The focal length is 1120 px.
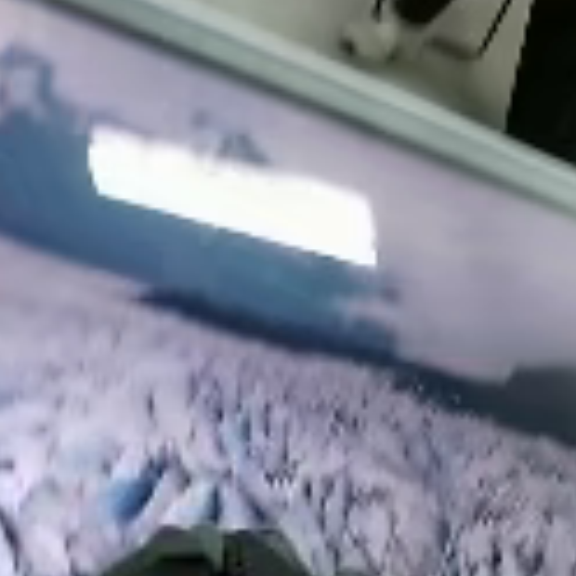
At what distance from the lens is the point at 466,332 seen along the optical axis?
33.79 inches

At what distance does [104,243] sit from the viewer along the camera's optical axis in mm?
672

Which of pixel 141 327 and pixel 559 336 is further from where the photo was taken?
pixel 559 336

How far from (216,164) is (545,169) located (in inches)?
16.90

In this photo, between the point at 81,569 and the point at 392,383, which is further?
the point at 392,383

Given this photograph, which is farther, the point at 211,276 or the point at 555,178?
the point at 555,178

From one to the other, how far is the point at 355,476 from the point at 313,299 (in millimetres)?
140

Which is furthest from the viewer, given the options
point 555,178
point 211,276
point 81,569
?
point 555,178

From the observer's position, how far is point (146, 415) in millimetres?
605

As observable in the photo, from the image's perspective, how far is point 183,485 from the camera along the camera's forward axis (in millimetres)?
589

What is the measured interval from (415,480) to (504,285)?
0.269 m

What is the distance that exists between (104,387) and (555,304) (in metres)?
0.491

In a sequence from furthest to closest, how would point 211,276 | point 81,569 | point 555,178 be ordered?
point 555,178
point 211,276
point 81,569

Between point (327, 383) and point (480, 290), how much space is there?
0.763 ft

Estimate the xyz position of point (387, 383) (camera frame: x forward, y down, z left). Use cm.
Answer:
(76.0, 6.5, -6.7)

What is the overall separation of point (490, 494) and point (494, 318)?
184 millimetres

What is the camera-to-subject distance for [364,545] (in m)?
0.646

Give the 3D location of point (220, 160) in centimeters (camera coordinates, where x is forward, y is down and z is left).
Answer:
(79.1, -8.9, 4.7)

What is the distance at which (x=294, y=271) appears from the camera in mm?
771

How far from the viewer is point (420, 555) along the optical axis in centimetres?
67.2

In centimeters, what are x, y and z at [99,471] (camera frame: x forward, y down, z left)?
(56.0, 9.3, 9.6)

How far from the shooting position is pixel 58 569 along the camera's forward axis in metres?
0.507

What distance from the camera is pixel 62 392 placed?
1.898 feet
